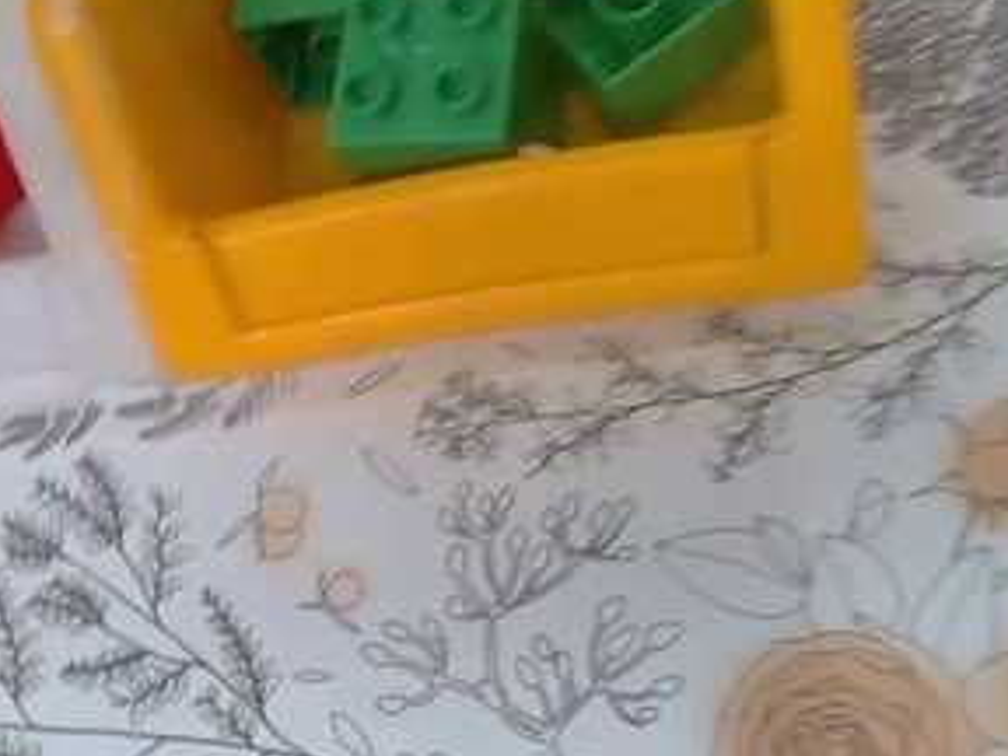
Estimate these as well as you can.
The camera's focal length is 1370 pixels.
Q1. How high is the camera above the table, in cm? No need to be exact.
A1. About 23 cm

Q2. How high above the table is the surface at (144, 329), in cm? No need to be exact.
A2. About 4 cm

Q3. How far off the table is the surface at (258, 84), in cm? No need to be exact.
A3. About 2 cm

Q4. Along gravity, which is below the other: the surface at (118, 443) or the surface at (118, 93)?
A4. The surface at (118, 443)

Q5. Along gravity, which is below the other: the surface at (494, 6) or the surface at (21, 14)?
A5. The surface at (494, 6)

